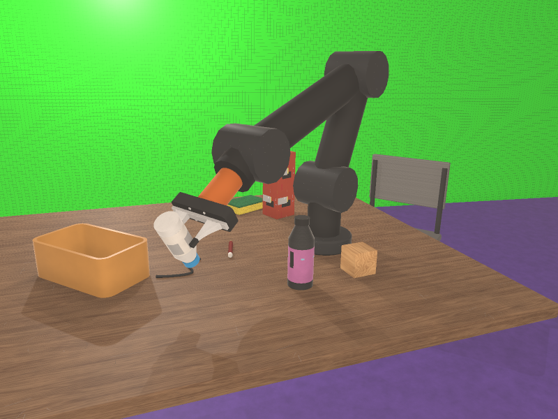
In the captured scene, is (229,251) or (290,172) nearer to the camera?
(229,251)

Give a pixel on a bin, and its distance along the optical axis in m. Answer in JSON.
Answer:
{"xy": [88, 268], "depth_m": 0.847}

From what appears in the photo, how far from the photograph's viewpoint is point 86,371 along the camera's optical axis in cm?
65.0

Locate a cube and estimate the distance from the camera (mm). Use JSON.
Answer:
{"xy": [358, 259], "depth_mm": 940}

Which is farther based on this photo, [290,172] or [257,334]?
[290,172]

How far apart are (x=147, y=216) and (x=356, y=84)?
0.70 meters

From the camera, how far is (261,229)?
1229 mm

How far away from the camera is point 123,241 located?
967 millimetres

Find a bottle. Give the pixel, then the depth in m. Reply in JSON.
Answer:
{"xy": [300, 255], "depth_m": 0.873}

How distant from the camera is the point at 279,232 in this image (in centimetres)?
121.0

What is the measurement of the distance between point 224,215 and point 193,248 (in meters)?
0.08

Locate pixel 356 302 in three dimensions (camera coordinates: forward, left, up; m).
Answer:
(0.853, -0.147, -0.174)

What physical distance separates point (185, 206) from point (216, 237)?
369 millimetres

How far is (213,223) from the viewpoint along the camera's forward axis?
2.558ft

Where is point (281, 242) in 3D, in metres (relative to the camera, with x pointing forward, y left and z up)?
(1.138, -0.006, -0.083)

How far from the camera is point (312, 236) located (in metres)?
0.88

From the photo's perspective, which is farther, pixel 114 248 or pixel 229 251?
pixel 229 251

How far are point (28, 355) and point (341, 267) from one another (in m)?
0.61

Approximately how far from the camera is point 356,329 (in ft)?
2.50

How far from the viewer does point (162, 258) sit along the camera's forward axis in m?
1.04
